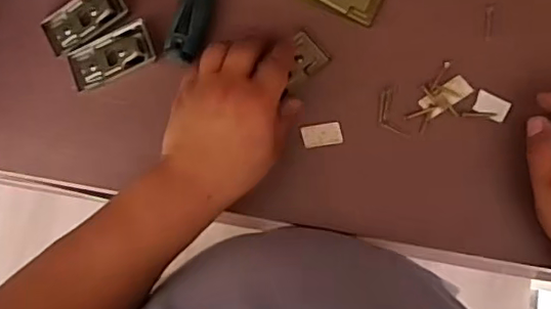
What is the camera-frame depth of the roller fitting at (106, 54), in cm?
55.3
